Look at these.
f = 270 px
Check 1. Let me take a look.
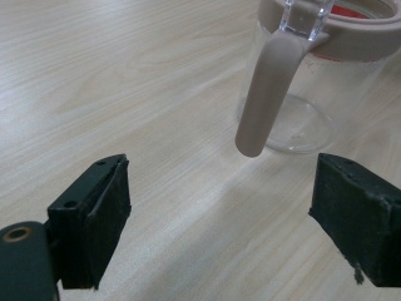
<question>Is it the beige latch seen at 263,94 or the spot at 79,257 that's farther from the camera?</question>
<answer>Measured from the camera, the farther of the beige latch seen at 263,94 and the spot at 79,257 is the beige latch seen at 263,94.</answer>
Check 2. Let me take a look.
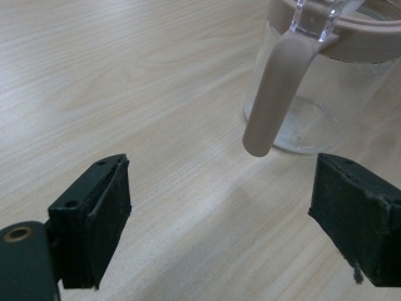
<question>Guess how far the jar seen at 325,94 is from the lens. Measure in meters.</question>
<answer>The camera sees the jar seen at 325,94 at a depth of 0.153 m.</answer>
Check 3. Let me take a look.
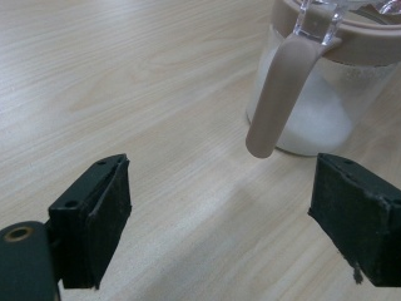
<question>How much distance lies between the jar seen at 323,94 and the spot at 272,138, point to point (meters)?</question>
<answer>As the crow flies, the jar seen at 323,94 to the spot at 272,138 is 0.040 m.</answer>
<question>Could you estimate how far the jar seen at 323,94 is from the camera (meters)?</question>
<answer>Measured from the camera, the jar seen at 323,94 is 0.154 m away.</answer>
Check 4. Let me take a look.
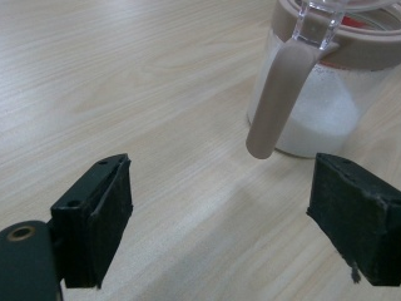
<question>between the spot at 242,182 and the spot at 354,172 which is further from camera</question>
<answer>Out of the spot at 242,182 and the spot at 354,172, the one further from the camera is the spot at 242,182.</answer>
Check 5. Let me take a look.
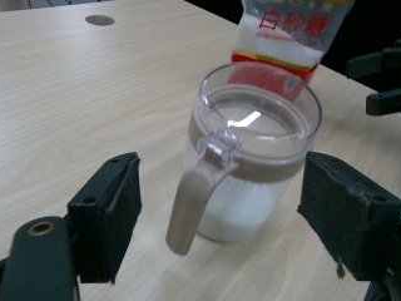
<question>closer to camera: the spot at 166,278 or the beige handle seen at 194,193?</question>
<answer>When the spot at 166,278 and the beige handle seen at 194,193 are compared by distance to the camera, the closer is the beige handle seen at 194,193.</answer>
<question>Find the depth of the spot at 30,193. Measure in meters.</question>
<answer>In this image, the depth of the spot at 30,193 is roughly 0.210 m.</answer>
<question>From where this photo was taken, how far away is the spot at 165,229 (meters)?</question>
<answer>Looking through the camera, the spot at 165,229 is about 0.211 m away.</answer>
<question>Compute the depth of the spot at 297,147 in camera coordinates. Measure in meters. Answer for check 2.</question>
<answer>Along the camera's viewing axis, the spot at 297,147 is 0.188 m out.</answer>
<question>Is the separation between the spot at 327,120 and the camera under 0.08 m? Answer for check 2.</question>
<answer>no</answer>
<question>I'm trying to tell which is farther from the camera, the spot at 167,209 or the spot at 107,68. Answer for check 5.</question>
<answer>Of the spot at 167,209 and the spot at 107,68, the camera is farther from the spot at 107,68.</answer>
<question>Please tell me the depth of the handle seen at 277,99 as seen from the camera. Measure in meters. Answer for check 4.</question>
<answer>Looking through the camera, the handle seen at 277,99 is about 0.135 m away.</answer>
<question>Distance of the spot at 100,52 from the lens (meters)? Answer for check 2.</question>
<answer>In camera coordinates, the spot at 100,52 has a depth of 0.259 m.</answer>
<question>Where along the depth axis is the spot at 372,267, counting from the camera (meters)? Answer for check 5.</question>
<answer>As far as I can tell, the spot at 372,267 is 0.070 m from the camera.</answer>
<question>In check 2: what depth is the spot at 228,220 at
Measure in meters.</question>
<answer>The distance between the camera and the spot at 228,220 comes out to 0.159 m.</answer>
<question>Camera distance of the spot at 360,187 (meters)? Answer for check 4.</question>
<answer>The spot at 360,187 is at a depth of 0.075 m.</answer>
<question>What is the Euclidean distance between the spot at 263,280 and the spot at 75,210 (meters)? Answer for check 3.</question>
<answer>The spot at 75,210 lies at a distance from the spot at 263,280 of about 0.111 m.</answer>
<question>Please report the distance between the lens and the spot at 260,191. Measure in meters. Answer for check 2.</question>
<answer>The range from the camera to the spot at 260,191 is 0.173 m.</answer>
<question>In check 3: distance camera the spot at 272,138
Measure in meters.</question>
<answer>The estimated depth of the spot at 272,138 from the camera is 0.148 m.</answer>
